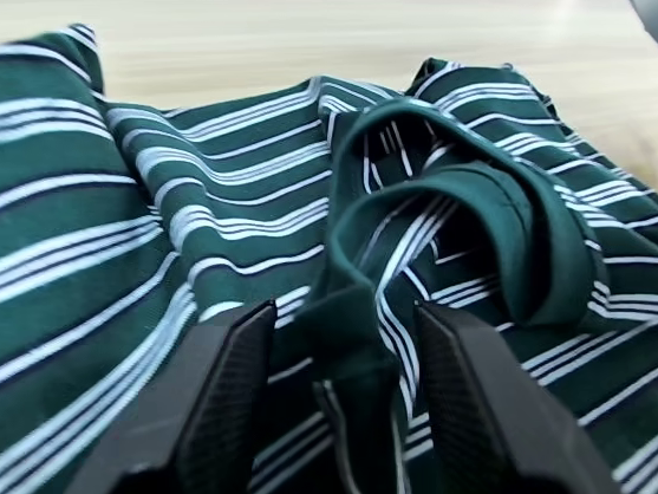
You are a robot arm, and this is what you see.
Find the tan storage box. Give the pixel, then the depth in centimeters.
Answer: I can't answer that: there isn't a tan storage box in the photo.
What is the distance between the camera and pixel (x=356, y=361)? Tell me briefly.
Answer: Roughly 9.6 centimeters from the viewpoint.
is the camera less than 20 centimeters away from pixel (x=144, y=117)
Yes or no?
Answer: Yes.
Determine the distance from pixel (x=311, y=170) to the plain green neckband at (x=468, y=203). Tell me briefly.
Answer: roughly 7.4 centimeters
